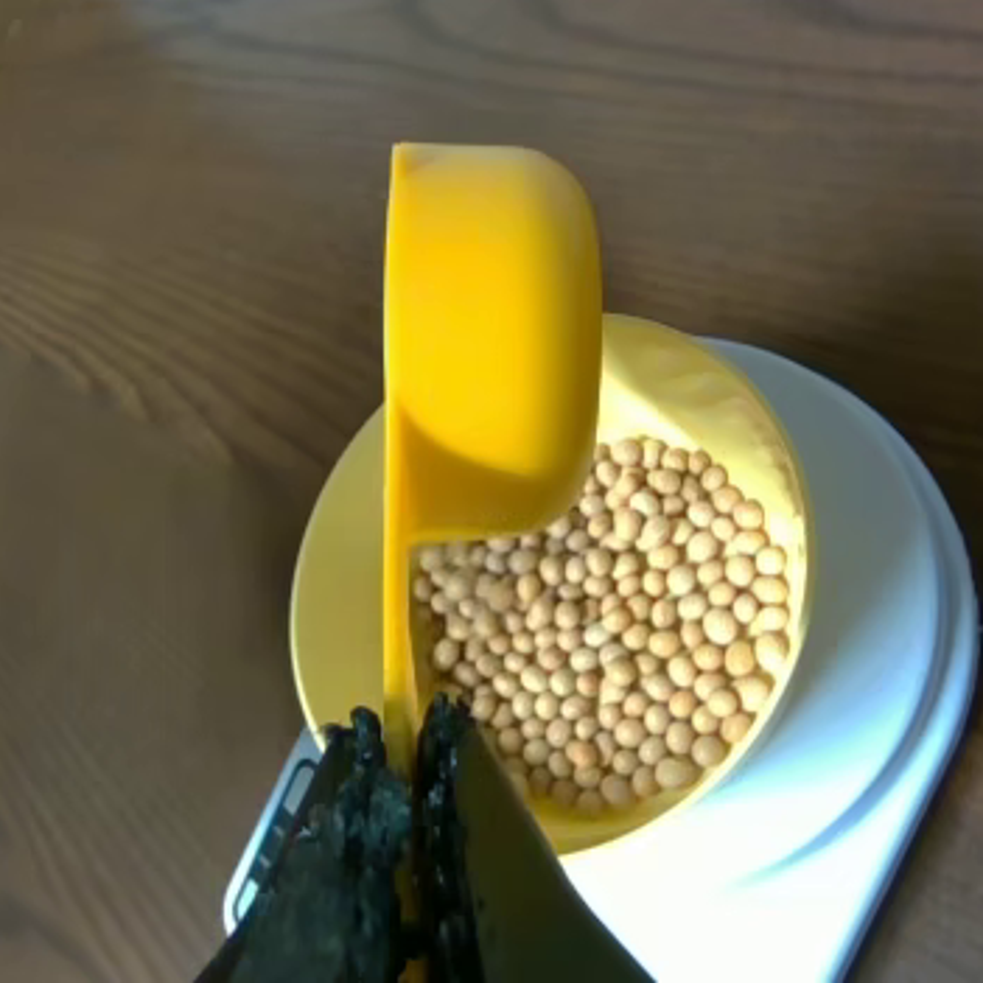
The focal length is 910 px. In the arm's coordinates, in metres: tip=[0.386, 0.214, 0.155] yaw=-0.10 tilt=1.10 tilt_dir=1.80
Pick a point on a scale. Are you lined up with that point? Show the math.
Scale: at (771, 861)
Going straight down, the gripper lands at: (731, 934)
Offset right in the picture ≈ 0.013 m
Offset up in the picture ≈ 0.012 m
Picture right, in the arm's axes = (cos(yaw), sin(yaw)) = (cos(-0.10), sin(-0.10)) = (0.995, -0.100)
Picture up, in the arm's axes = (-sin(yaw), cos(yaw)) = (0.100, 0.995)
Move = offset right × picture right + offset up × picture up = 0.013 × (0.995, -0.100) + 0.012 × (0.100, 0.995) = (0.014, 0.011) m
New position = tip + move = (0.386, 0.214) + (0.014, 0.011) = (0.400, 0.225) m
Distance to move = √(0.014² + 0.011²) = 0.018 m
Lined up (within 0.02 m)? 0.018 < 0.02, so yes
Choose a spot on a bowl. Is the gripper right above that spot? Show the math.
Bowl: at (679, 396)
Going straight down, the gripper lands at: (731, 934)
Offset right in the picture ≈ 0.022 m (as if seen from straight overhead; perspective puts the point's pixel left of the landing spot)
Offset up in the picture ≈ 0.100 m
Picture right, in the arm's axes = (cos(yaw), sin(yaw)) = (cos(-0.10), sin(-0.10)) = (0.995, -0.100)
Picture up, in the arm's axes = (-sin(yaw), cos(yaw)) = (0.100, 0.995)
Move = offset right × picture right + offset up × picture up = 0.022 × (0.995, -0.100) + 0.100 × (0.100, 0.995) = (0.032, 0.097) m
New position = tip + move = (0.386, 0.214) + (0.032, 0.097) = (0.418, 0.311) m
Distance to move = √(0.032² + 0.097²) = 0.102 m
Lined up (within 0.02 m)? 0.102 ≥ 0.02, so no
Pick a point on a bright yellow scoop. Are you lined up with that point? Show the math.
Bright yellow scoop: at (491, 259)
Going straight down, the gripper lands at: (731, 934)
Offset right in the picture ≈ 0.021 m (as if seen from straight overhead; perspective puts the point's pixel left of the landing spot)
Offset up in the picture ≈ 0.061 m
Picture right, in the arm's axes = (cos(yaw), sin(yaw)) = (cos(-0.10), sin(-0.10)) = (0.995, -0.100)
Picture up, in the arm's axes = (-sin(yaw), cos(yaw)) = (0.100, 0.995)
Move = offset right × picture right + offset up × picture up = 0.021 × (0.995, -0.100) + 0.061 × (0.100, 0.995) = (0.027, 0.059) m
New position = tip + move = (0.386, 0.214) + (0.027, 0.059) = (0.413, 0.273) m
Distance to move = √(0.027² + 0.059²) = 0.065 m
Lined up (within 0.02 m)? 0.065 ≥ 0.02, so no
